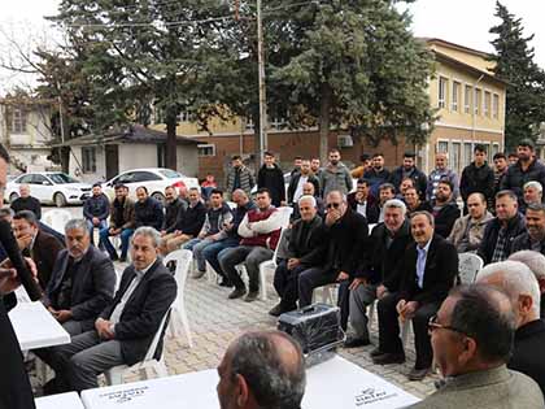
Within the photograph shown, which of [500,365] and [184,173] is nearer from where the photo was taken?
[500,365]

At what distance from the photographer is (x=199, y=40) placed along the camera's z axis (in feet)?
66.9

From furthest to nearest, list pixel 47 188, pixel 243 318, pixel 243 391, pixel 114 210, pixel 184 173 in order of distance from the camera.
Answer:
1. pixel 184 173
2. pixel 47 188
3. pixel 114 210
4. pixel 243 318
5. pixel 243 391

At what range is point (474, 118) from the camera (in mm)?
29039

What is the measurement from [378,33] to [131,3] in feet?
31.0

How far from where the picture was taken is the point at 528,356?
2.16 meters

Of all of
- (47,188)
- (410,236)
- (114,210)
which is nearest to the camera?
(410,236)

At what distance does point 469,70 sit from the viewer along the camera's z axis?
27119 mm

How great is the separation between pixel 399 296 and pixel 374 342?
70cm

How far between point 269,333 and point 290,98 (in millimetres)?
19132

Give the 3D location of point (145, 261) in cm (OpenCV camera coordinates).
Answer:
(-86, 39, 358)

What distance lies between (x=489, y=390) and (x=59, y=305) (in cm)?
334

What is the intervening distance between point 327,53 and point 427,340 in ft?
51.2

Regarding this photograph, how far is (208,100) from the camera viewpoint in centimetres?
1969

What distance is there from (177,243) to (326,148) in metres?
13.9

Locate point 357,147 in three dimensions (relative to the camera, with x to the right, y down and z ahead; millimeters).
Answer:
(3801, -2575, 24499)

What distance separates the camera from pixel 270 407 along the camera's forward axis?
137cm

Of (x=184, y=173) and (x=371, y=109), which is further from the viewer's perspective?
(x=184, y=173)

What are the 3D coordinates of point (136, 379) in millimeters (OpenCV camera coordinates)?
(-1046, 1351, 4061)

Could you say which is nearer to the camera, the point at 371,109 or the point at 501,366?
the point at 501,366

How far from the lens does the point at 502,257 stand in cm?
481

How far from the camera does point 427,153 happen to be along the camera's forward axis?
24.4 m

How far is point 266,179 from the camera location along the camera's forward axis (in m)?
9.15
